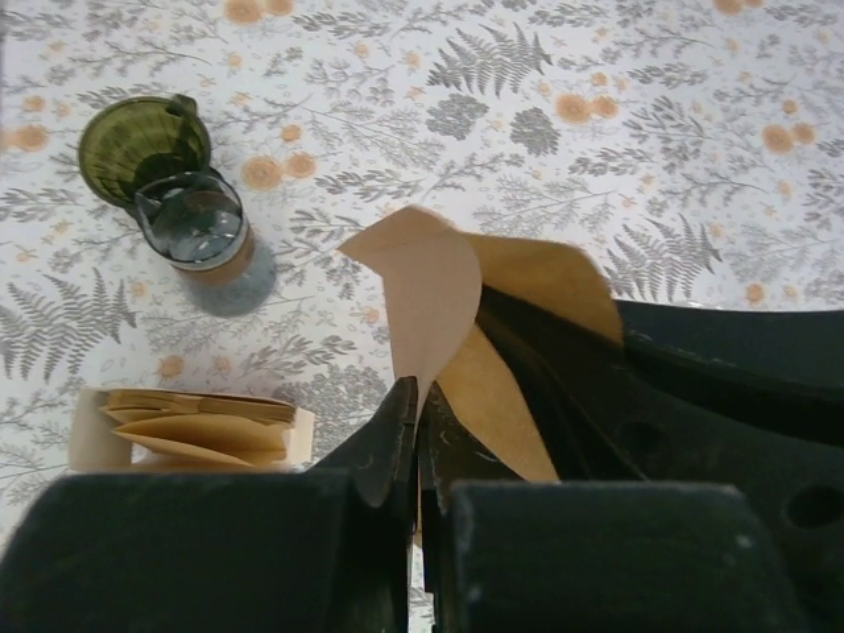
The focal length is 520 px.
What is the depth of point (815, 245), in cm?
59.4
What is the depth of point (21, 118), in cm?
50.3
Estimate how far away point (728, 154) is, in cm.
60.8
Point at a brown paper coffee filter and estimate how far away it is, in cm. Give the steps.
Location: (227, 434)
Edges: (120, 427), (281, 437)
Size in pixels = sqrt((281 - 120)**2 + (437 - 427)**2) = 161 px
Physical size ~ 12.5 cm
Depth = focal length * physical size / size in pixels = 520 * 12.5 / 161 = 40.4 cm
